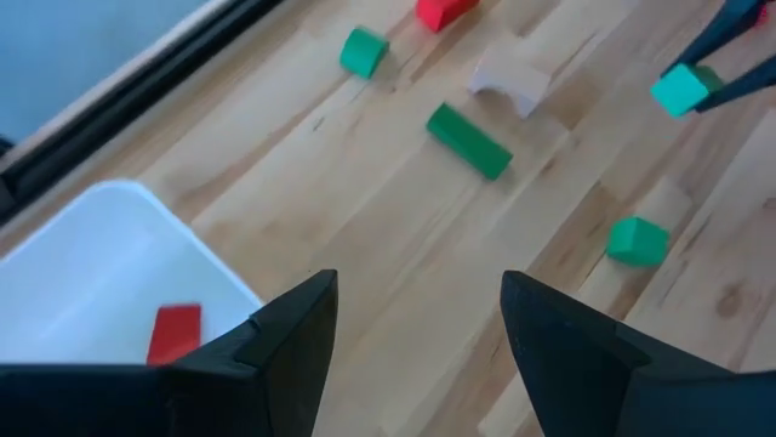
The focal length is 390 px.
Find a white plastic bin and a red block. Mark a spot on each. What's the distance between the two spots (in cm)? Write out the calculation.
White plastic bin: pixel (84, 279), depth ≈ 27.8 cm
Red block: pixel (178, 333), depth ≈ 27.8 cm
Offset across the image ≈ 7.8 cm
Depth offset = 27.8 - 27.8 = 0.0 cm
Total distance = √(offset across the image² + depth offset²) = √(7.8² + 0.0²) = 7.8 cm
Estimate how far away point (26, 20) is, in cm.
123.9
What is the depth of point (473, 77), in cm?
34.0
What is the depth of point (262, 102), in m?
0.335
